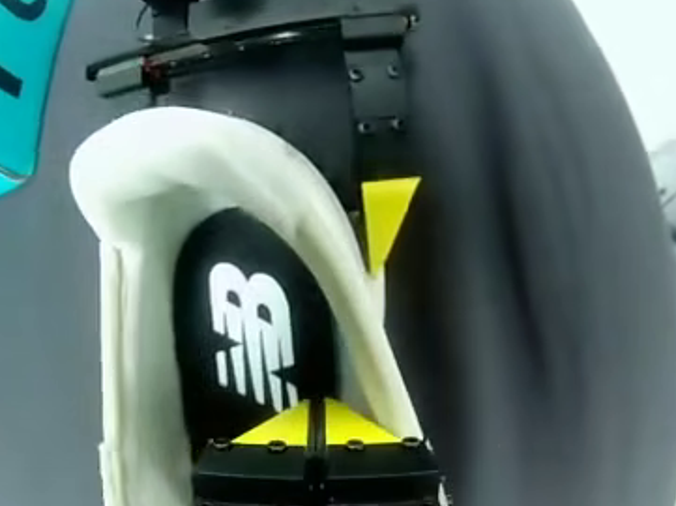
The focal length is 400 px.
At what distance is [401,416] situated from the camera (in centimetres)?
10.0

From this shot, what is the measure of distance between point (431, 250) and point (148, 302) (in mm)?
119

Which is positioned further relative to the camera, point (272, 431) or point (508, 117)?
point (508, 117)

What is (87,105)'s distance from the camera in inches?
7.86

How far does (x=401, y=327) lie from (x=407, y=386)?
1.07 inches

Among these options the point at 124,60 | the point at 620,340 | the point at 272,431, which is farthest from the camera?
the point at 620,340

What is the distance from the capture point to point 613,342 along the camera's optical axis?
0.160m

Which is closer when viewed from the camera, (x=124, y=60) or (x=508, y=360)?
(x=124, y=60)

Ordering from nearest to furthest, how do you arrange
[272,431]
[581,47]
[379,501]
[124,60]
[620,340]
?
[379,501]
[272,431]
[124,60]
[620,340]
[581,47]

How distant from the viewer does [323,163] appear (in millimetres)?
180

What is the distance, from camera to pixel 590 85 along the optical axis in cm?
17.7

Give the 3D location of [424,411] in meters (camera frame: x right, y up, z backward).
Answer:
(0.039, -0.070, -0.164)

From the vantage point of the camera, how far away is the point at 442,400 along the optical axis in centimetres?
16.4

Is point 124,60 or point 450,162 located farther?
point 450,162

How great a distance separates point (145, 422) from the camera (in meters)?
0.093

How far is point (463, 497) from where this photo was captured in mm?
157

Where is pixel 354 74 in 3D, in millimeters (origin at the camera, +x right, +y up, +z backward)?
(6, 63, -130)

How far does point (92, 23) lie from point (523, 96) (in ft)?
0.945

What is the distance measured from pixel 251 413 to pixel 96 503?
154 mm

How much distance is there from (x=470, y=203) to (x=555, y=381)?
0.094 m

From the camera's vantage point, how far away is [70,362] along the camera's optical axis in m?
0.180

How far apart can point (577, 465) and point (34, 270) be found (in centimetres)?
32.5

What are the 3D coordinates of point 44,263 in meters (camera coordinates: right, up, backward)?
(-0.175, -0.006, -0.189)
